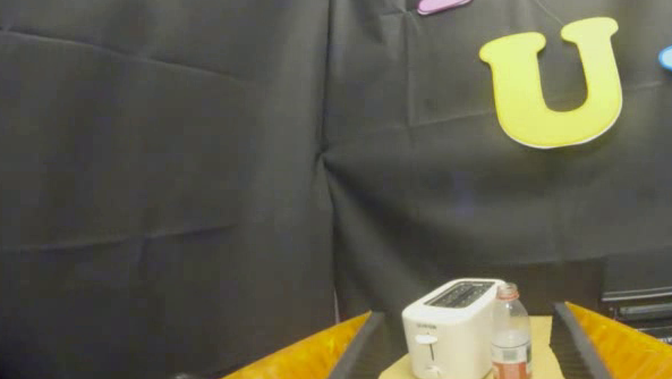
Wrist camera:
point (544, 24) depth value: 726 mm.
sensor-to-point (303, 183) distance: 1054 mm.
lens-to-point (376, 166) distance: 1017 mm.
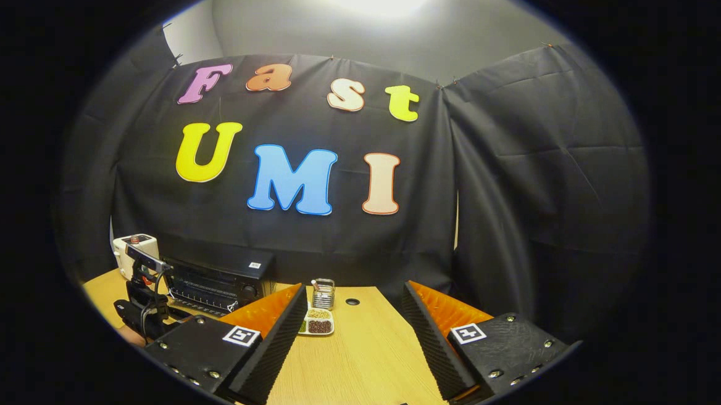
point (305, 158) depth value: 711 mm.
sensor-to-point (375, 159) distance: 788 mm.
lens-to-point (402, 209) distance: 807 mm.
